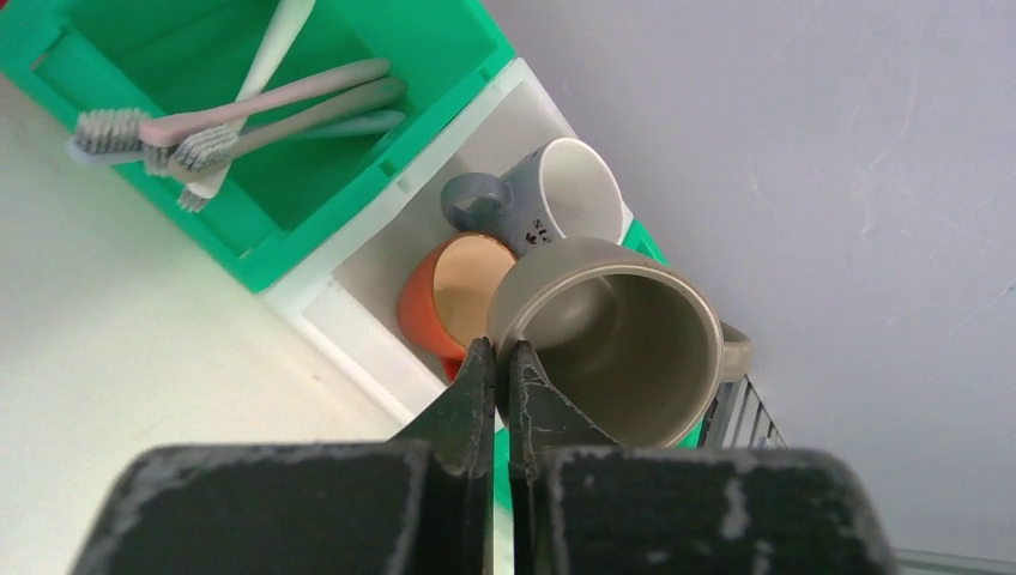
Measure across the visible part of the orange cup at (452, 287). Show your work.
Actual size ≈ 6.2 cm
Endpoints: (427, 349), (476, 233)
Size in the image = √((476 − 427)² + (349 − 233)²) = 126 px
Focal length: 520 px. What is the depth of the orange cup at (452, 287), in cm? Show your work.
Distance from the camera = focal length × actual size ÷ size in the image = 520 × 6.2 ÷ 126 = 25.6 cm
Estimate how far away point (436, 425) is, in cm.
8.6
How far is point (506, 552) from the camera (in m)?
0.084
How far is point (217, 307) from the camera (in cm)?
22.5
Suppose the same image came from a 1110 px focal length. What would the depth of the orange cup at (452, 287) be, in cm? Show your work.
Distance from the camera = focal length × actual size ÷ size in the image = 1110 × 6.2 ÷ 126 = 54.6 cm
